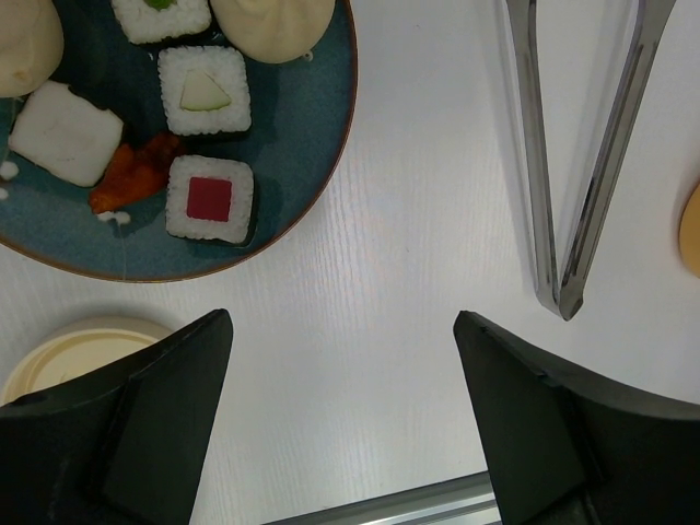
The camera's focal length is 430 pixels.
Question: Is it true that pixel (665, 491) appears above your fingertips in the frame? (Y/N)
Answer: N.

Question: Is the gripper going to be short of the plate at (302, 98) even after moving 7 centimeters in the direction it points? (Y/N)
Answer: Y.

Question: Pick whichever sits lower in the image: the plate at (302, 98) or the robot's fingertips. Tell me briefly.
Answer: The robot's fingertips are lower in the image.

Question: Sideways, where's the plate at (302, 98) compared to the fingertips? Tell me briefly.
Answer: For the plate at (302, 98): 2.5 centimeters left.

